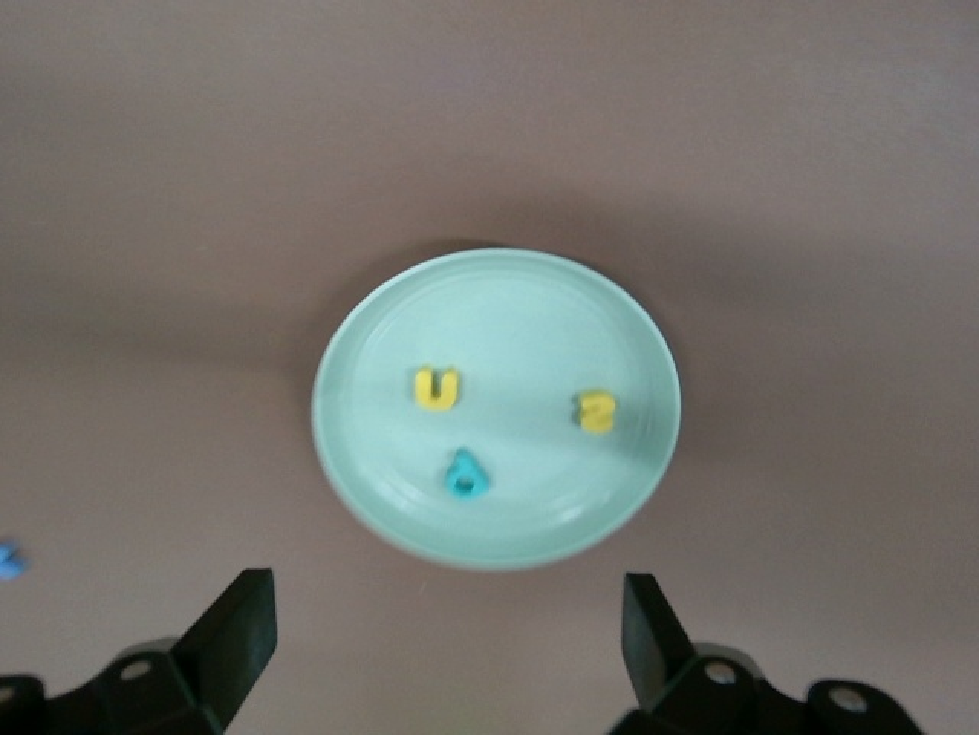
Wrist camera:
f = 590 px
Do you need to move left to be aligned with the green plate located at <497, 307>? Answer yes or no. No.
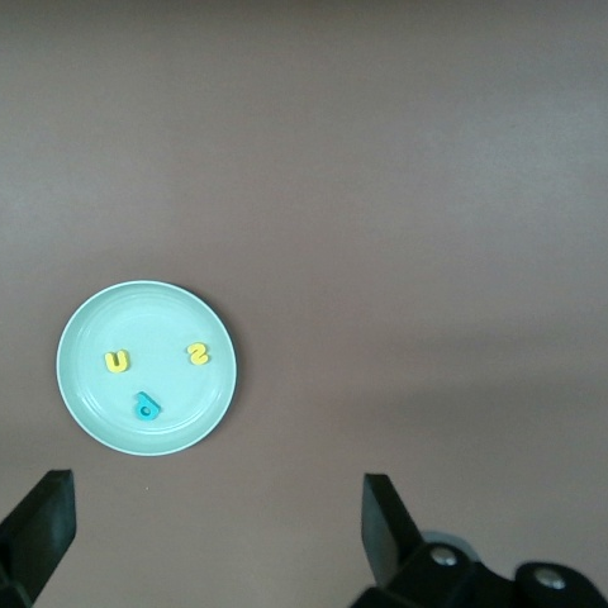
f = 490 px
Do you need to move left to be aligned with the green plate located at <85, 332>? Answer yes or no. Yes.
